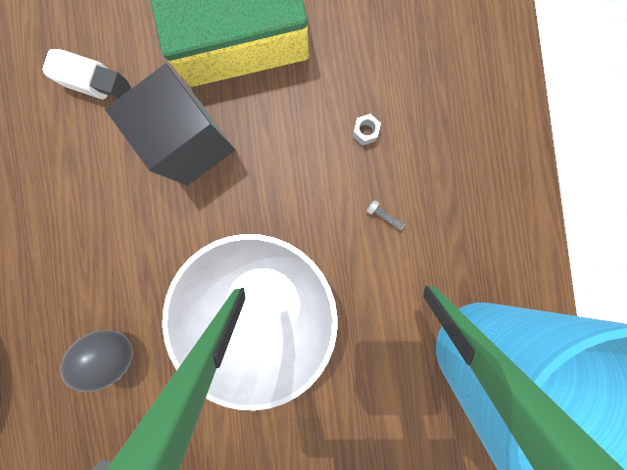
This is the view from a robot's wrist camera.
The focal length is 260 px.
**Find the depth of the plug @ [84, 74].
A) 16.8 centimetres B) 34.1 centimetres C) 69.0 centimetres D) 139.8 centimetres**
A

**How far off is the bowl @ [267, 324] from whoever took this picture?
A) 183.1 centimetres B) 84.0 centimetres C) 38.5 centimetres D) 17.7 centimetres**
D

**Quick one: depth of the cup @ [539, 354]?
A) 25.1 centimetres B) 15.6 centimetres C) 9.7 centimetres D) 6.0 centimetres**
C

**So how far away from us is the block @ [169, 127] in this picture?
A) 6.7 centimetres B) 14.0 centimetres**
B

